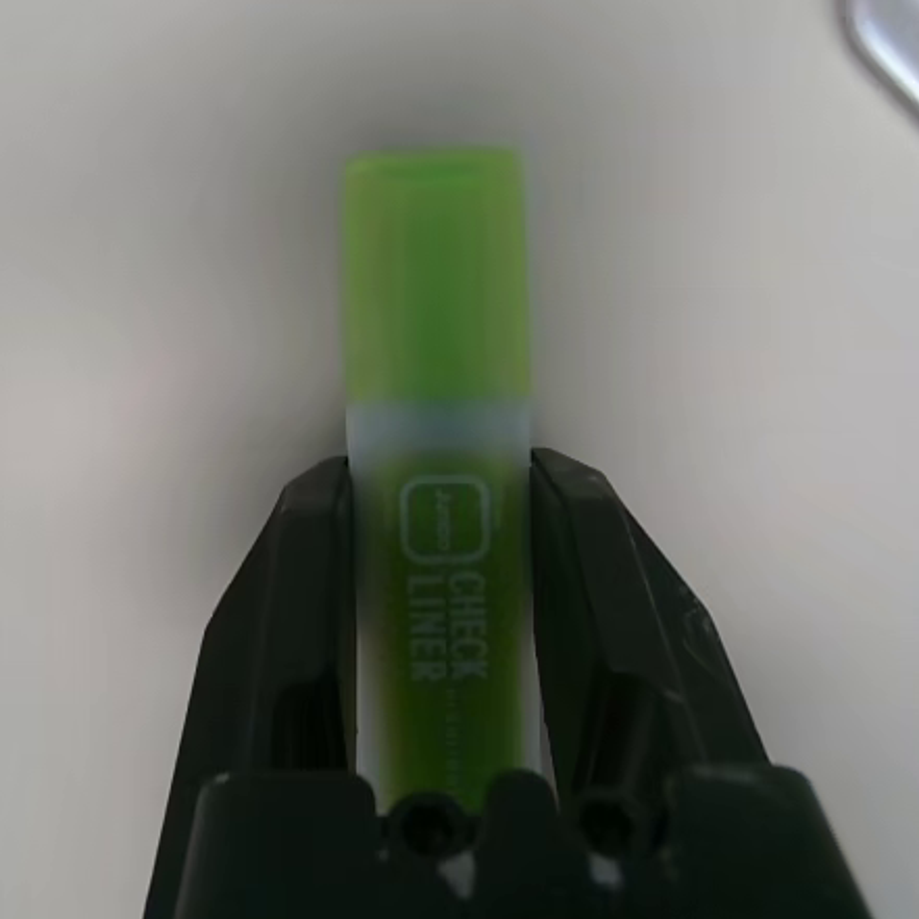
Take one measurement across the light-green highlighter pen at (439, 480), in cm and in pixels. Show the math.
Actual span ≈ 2.3 cm
Edge pixels: (355, 482), (528, 478)
Span in pixels = √((528 - 355)² + (482 - 478)²) = 173 px
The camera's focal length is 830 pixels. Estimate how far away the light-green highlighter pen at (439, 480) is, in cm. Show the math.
Distance = focal length × actual span / span in pixels = 830 × 2.3 / 173 = 11.0 cm
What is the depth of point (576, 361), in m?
0.132
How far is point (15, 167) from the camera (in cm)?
14.3
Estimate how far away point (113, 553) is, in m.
0.145
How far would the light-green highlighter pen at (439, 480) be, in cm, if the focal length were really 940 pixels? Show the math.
Distance = focal length × actual span / span in pixels = 940 × 2.3 / 173 = 12.5 cm
